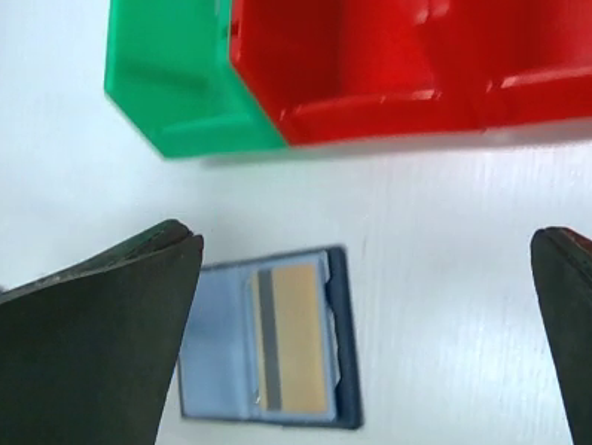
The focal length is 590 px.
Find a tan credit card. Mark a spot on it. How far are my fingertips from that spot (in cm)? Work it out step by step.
Where the fingertips would meet: at (364, 232), depth ≈ 14.9 cm
Tan credit card: at (286, 290), depth ≈ 35.2 cm
Ahead = object depth - fingertip depth = 35.2 - 14.9 = 20.3 cm
Right of the fingertips ≈ -5.0 cm
Down from the fingertips ≈ 6.1 cm
Straight-line distance = √(ahead² + right² + down²) = √(20.3² + (-5.0)² + 6.1²) = 21.8 cm
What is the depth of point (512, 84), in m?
0.236
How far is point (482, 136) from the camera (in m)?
0.296
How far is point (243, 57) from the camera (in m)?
0.294
